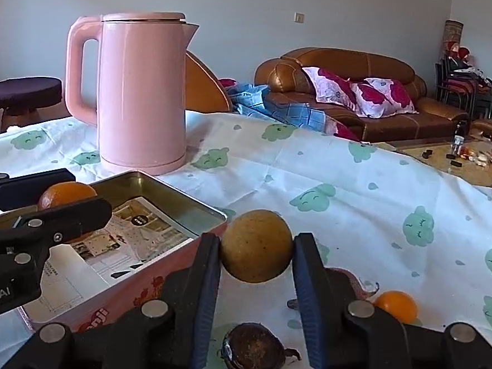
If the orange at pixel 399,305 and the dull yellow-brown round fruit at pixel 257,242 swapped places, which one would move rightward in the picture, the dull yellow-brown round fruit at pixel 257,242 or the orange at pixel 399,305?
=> the dull yellow-brown round fruit
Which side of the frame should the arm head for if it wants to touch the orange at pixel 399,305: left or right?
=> right
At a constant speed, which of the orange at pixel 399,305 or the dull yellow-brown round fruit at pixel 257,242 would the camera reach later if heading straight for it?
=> the orange
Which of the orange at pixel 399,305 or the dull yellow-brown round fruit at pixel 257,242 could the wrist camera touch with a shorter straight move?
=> the dull yellow-brown round fruit
